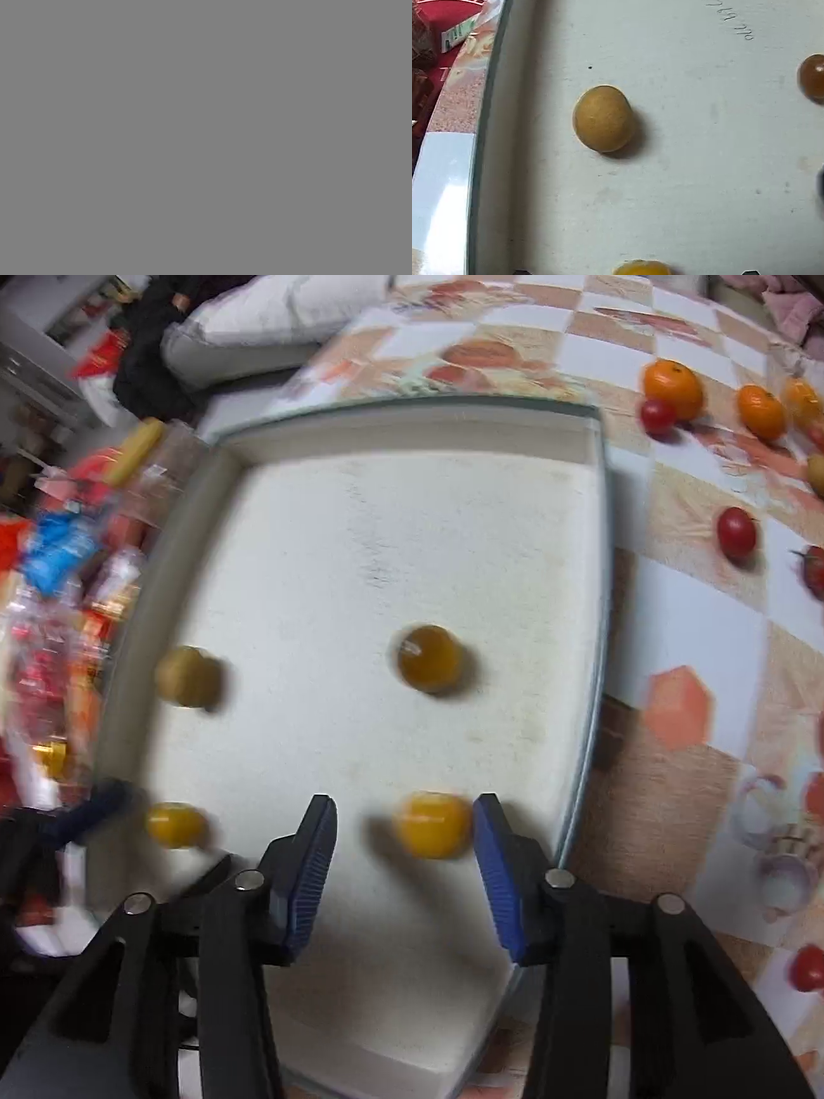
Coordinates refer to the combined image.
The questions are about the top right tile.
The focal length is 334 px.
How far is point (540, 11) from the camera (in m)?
0.168
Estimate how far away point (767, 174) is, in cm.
14.0
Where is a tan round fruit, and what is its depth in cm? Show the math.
Position in the image: (603, 119)
Opposite edges: (576, 136), (631, 106)
Apparent span = sqrt((631 - 576)**2 + (136 - 106)**2) = 63 px
True span ~ 2.4 cm
Depth = focal length * true span / apparent span = 334 * 2.4 / 63 = 12.7 cm
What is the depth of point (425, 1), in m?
0.438
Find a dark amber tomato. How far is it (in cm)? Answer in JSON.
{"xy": [817, 76], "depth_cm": 13.7}
